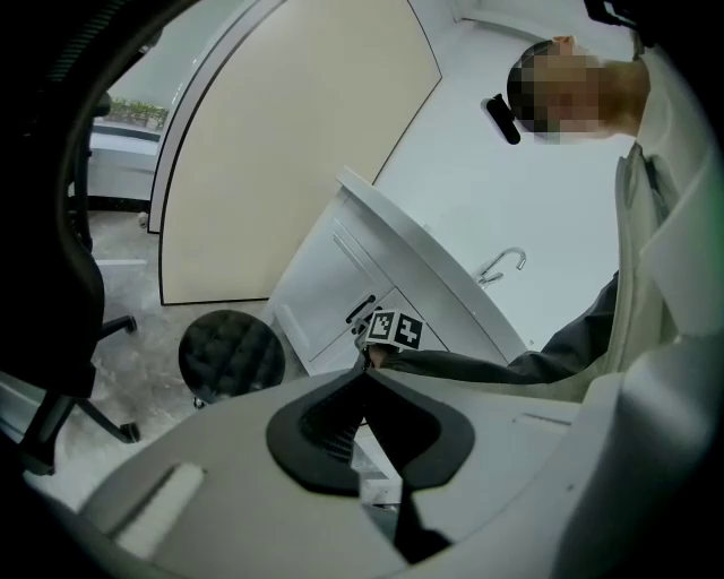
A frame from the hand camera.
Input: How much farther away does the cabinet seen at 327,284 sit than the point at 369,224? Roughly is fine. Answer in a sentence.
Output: The extra depth of the cabinet seen at 327,284 over the point at 369,224 is 9 cm.
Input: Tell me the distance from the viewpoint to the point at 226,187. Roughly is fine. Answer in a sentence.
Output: The camera is separated from the point at 226,187 by 46 cm.
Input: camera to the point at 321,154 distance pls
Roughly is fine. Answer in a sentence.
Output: The point at 321,154 lies at roughly 63 cm from the camera.
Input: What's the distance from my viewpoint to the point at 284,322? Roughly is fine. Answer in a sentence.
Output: The point at 284,322 has a depth from the camera of 68 cm.
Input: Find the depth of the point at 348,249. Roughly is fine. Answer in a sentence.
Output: The z-distance from the camera to the point at 348,249 is 49 cm.
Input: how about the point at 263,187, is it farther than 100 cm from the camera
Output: No
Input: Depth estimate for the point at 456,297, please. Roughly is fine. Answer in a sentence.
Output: The distance between the lens and the point at 456,297 is 34 cm.
